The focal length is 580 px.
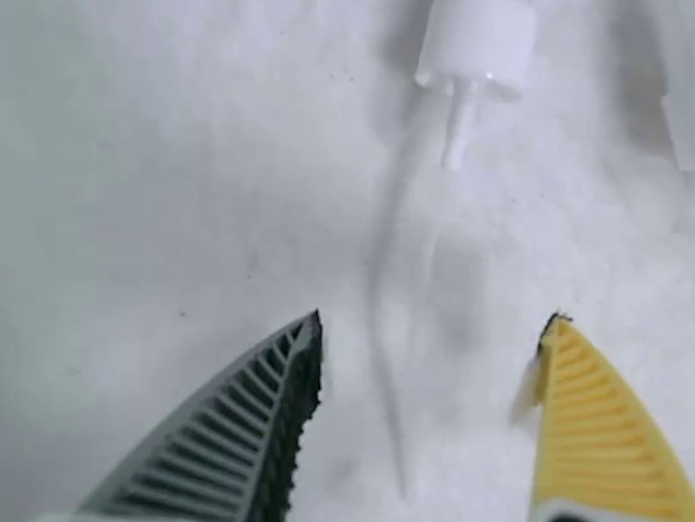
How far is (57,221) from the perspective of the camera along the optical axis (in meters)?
0.146

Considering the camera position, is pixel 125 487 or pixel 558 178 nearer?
pixel 125 487

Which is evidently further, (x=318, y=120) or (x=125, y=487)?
(x=318, y=120)

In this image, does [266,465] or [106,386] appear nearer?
[266,465]

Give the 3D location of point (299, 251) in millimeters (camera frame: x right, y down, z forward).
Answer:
(-12, -2, 142)

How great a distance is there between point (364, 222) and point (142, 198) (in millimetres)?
54

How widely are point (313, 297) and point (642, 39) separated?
96 mm

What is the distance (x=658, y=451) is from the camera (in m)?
0.094

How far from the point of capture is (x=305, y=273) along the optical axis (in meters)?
0.143

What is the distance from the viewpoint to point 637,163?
0.434 ft

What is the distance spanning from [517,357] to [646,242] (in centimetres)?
4.0

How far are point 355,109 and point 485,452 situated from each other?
9.0 centimetres

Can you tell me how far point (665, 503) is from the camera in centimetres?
8.5

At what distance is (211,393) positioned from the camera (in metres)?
0.101

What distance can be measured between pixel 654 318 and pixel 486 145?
0.188ft

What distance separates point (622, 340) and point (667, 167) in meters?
0.042

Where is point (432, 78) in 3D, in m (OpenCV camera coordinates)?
(0.017, -0.037, 0.118)

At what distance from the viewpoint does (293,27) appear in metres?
0.134

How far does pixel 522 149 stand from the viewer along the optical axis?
134mm

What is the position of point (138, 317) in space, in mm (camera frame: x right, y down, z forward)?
(-52, 14, 148)

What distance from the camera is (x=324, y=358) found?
0.146 meters
